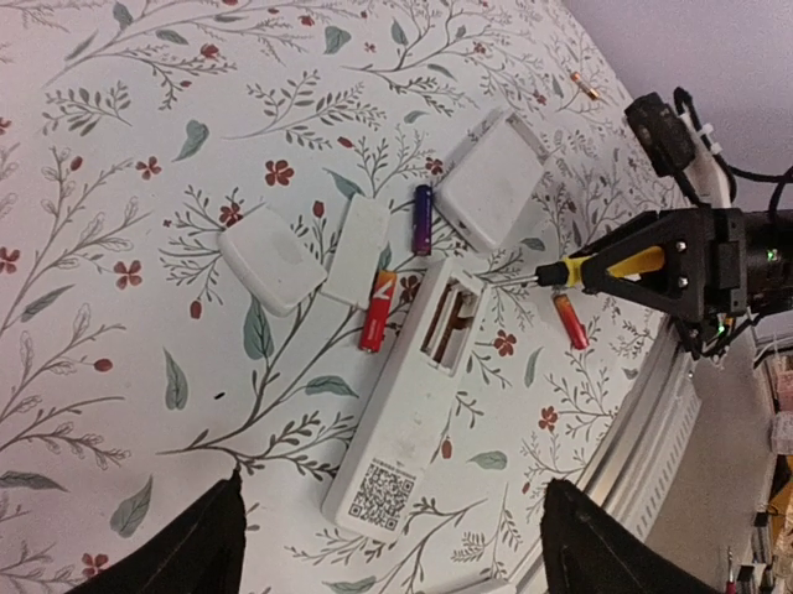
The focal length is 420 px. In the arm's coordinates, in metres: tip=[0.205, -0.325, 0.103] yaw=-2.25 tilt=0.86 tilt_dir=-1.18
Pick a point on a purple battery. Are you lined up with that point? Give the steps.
Purple battery: at (423, 197)
Spot straight below the gripper: (286, 459)
Error right in the picture ≈ 0.072 m
Error up in the picture ≈ 0.145 m
Picture right, in the arm's axes = (cos(yaw), sin(yaw)) = (cos(-2.25), sin(-2.25)) = (-0.628, -0.778)
Picture up, in the arm's axes = (-sin(yaw), cos(yaw)) = (0.778, -0.628)
Move = error right × picture right + error up × picture up = 0.072 × (-0.628, -0.778) + 0.145 × (0.778, -0.628) = (0.068, -0.147) m
New position = tip + move = (0.205, -0.325) + (0.068, -0.147) = (0.273, -0.472) m
Length of the move = √(0.068² + (-0.147)²) = 0.162 m
Lined up (within 0.02 m)? 0.162 ≥ 0.02, so no
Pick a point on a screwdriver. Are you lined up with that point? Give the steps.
Screwdriver: at (563, 272)
Spot straight below the gripper: (286, 459)
Error right in the picture ≈ 0.163 m
Error up in the picture ≈ 0.106 m
Picture right, in the arm's axes = (cos(yaw), sin(yaw)) = (cos(-2.25), sin(-2.25)) = (-0.628, -0.778)
Picture up, in the arm's axes = (-sin(yaw), cos(yaw)) = (0.778, -0.628)
Move = error right × picture right + error up × picture up = 0.163 × (-0.628, -0.778) + 0.106 × (0.778, -0.628) = (-0.020, -0.193) m
New position = tip + move = (0.205, -0.325) + (-0.020, -0.193) = (0.185, -0.518) m
Length of the move = √((-0.020)² + (-0.193)²) = 0.194 m
Lined up (within 0.02 m)? 0.194 ≥ 0.02, so no
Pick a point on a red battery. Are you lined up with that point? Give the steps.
Red battery: at (373, 334)
Spot straight below the gripper: (286, 459)
Error right in the picture ≈ 0.040 m
Error up in the picture ≈ 0.060 m
Picture right, in the arm's axes = (cos(yaw), sin(yaw)) = (cos(-2.25), sin(-2.25)) = (-0.628, -0.778)
Picture up, in the arm's axes = (-sin(yaw), cos(yaw)) = (0.778, -0.628)
Move = error right × picture right + error up × picture up = 0.040 × (-0.628, -0.778) + 0.060 × (0.778, -0.628) = (0.022, -0.069) m
New position = tip + move = (0.205, -0.325) + (0.022, -0.069) = (0.227, -0.394) m
Length of the move = √(0.022² + (-0.069)²) = 0.072 m
Lined up (within 0.02 m)? 0.072 ≥ 0.02, so no
